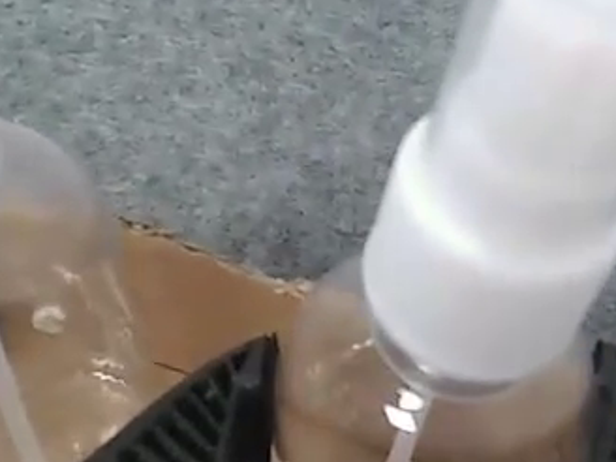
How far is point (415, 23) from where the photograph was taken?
279 millimetres

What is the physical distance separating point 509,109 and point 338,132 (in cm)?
17.9

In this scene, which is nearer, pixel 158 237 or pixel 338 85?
pixel 158 237

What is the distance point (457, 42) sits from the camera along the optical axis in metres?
0.275

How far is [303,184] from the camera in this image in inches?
9.39

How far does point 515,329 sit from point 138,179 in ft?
0.543

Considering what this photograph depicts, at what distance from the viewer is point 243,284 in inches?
6.44

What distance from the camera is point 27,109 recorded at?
0.249m

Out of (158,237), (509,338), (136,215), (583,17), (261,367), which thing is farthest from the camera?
(136,215)

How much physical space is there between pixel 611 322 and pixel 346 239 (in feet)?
0.239

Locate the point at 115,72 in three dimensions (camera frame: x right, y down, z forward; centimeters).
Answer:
(-5.8, -4.8, 25.9)

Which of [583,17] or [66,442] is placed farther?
[66,442]

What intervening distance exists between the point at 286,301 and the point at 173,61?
126 mm

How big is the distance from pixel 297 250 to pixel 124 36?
3.76 inches

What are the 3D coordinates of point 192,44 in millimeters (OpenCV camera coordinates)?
(-36, -59, 268)

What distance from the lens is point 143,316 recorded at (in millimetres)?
185

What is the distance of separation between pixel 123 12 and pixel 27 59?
0.034 m

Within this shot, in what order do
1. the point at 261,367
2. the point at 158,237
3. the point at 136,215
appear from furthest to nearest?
the point at 136,215, the point at 158,237, the point at 261,367

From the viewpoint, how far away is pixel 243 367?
117 millimetres

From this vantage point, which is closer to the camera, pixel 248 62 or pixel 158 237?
pixel 158 237

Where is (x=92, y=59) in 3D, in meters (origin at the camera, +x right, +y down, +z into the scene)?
(-0.065, -0.052, 0.262)

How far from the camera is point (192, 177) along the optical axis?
238mm

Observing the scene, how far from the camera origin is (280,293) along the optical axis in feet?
0.528
